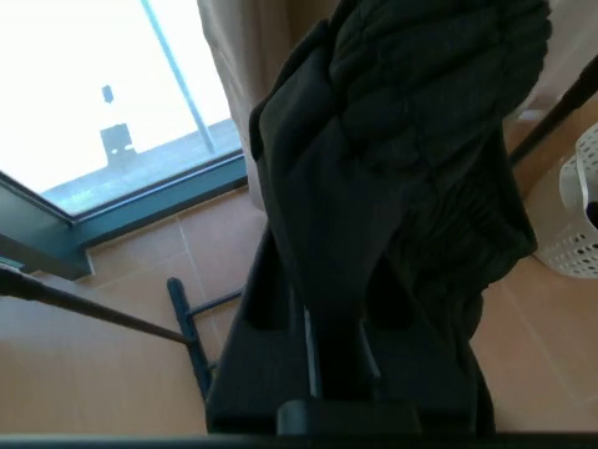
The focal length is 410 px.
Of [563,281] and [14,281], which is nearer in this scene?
[14,281]

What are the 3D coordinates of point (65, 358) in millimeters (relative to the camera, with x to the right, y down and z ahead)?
(-693, 398, 1183)

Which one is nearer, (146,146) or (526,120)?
(146,146)

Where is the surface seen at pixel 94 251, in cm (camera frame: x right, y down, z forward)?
(-66.1, 8.6, 129.4)

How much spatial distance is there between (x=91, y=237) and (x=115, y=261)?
10.3 centimetres

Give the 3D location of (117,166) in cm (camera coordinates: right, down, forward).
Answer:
(-51.3, -16.5, 113.9)

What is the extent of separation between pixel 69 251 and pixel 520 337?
131.7cm

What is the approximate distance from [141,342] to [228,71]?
900 millimetres

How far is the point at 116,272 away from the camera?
1.268m

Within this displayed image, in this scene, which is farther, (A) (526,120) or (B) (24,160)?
(A) (526,120)

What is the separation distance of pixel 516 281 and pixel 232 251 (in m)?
0.860

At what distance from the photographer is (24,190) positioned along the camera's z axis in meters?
1.024

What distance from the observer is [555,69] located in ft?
3.417

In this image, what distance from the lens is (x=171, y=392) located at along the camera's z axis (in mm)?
1142

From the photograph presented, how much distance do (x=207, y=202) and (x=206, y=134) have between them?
253mm

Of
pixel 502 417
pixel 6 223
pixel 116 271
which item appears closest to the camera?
pixel 6 223

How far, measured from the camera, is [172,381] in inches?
45.35

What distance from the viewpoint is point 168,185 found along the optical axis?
4.265ft

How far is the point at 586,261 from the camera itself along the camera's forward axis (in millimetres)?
1063

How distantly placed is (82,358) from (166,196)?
1.782 feet

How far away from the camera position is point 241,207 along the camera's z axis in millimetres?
1333

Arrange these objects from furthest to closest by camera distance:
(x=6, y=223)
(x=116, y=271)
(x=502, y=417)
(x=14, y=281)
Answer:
(x=116, y=271), (x=502, y=417), (x=6, y=223), (x=14, y=281)

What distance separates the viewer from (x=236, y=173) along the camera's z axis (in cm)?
130.9
